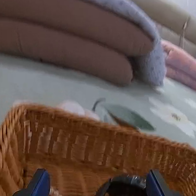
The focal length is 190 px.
[request] How far away from the viewer does the point at (114,122) sit in cm?
[reply] Close to 40 cm.
[request] What's the spatial distance between the point at (114,122) and the point at (160,46) in cm?
[reply] Approximately 41 cm.
[request] Can you see whether the point at (92,145) or the point at (60,185) is farther from the camera?
[reply] My answer is the point at (92,145).
